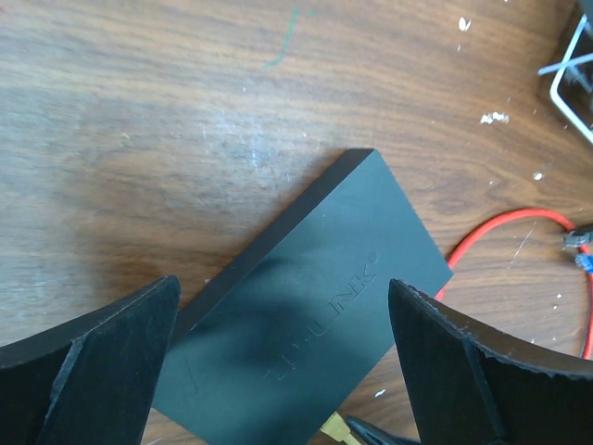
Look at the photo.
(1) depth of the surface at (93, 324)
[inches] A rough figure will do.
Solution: The surface at (93, 324) sits about 4 inches away.
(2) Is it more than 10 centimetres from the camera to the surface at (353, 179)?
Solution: yes
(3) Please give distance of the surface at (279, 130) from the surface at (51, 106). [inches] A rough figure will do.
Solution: It's about 4 inches.
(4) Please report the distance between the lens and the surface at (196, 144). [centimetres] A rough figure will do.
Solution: 17 centimetres or so.
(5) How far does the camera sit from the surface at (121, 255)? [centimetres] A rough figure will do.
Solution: The surface at (121, 255) sits about 16 centimetres away.
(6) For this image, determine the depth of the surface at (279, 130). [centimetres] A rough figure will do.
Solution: Depth: 18 centimetres.
